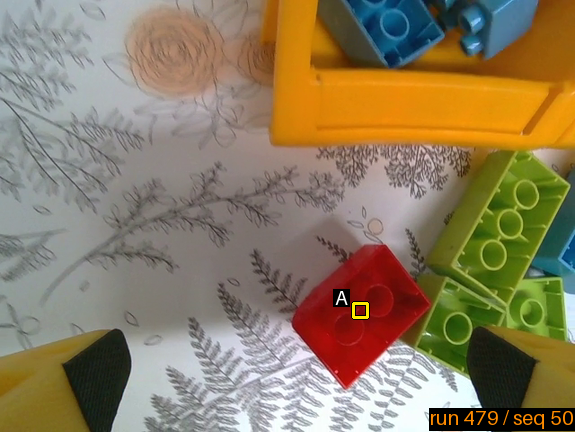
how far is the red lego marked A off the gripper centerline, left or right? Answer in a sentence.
The side-to-side move that centers the gripper on the red lego marked A is 2.5cm right.

